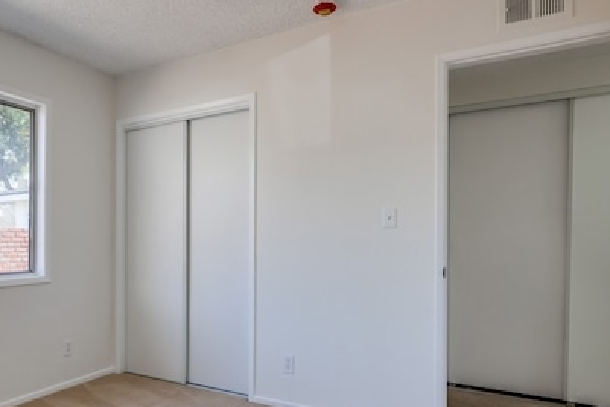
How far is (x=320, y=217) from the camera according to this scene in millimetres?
2875

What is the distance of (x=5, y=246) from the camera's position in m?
2.79

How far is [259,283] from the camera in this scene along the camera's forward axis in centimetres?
302

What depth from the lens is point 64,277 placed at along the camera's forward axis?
3.11 m

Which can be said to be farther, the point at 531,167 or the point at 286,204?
the point at 531,167

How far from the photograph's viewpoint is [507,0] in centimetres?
258

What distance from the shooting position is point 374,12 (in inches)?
111

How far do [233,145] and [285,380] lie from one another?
1.72 metres

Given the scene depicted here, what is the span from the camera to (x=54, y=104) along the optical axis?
3117mm

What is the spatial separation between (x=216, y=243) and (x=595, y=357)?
2714 mm

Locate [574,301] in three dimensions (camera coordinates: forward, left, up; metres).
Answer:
(3.31, -1.81, -0.69)

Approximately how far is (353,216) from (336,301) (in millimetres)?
542

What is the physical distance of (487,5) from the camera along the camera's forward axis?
8.61 ft

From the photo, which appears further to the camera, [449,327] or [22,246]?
[449,327]

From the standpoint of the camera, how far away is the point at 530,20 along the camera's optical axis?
100 inches

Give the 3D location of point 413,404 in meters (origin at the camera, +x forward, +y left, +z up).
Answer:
(2.56, -0.60, -1.16)

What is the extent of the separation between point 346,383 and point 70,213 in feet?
7.74

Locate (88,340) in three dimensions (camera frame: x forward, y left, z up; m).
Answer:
(3.28, 1.75, -1.11)

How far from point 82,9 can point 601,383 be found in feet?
13.5

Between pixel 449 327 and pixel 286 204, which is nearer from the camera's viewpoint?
pixel 286 204

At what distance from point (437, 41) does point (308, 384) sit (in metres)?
2.19
